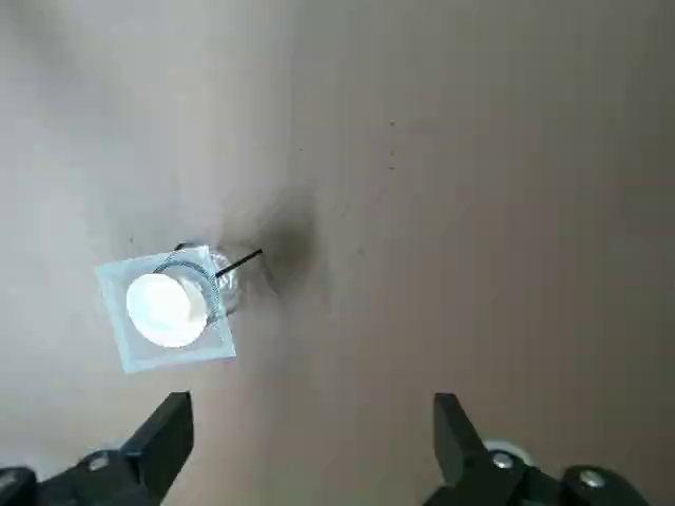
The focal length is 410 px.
How far does the camera sit from the cup @ [167, 302]? Round it. Don't use digits.
seventeen inches
How far into the scene is the surface at [385, 123], counting from the camera? Round it. Don't use digits.
twenty inches
If I'm looking through this camera, how far away is the surface at [281, 166]? Round it. Don't use digits.
twenty-one inches
In terms of depth, which comes first from the camera: the surface at [174, 412] or the surface at [136, 83]?
the surface at [174, 412]
Camera-to-surface at [635, 309] range? Round it. Don't use digits.
twenty-two inches
Straight-line distance, the surface at [281, 166] to the cup @ [167, 302]? Round it. Don't use digits.
nine inches
